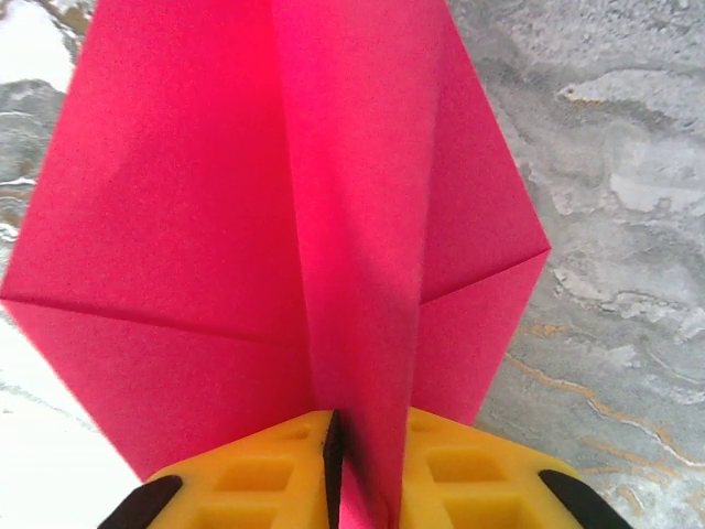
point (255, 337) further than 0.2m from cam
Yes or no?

No.

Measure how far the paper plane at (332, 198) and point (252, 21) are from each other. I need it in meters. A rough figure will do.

0.03m.

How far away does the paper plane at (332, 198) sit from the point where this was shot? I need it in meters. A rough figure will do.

0.07m.

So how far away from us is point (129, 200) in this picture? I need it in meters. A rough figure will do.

0.07m.

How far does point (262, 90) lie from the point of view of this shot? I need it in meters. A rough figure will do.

0.08m.

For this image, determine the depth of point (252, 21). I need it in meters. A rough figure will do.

0.07m.

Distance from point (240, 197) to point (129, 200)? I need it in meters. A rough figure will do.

0.02m.

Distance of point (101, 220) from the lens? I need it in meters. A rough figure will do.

0.07m.

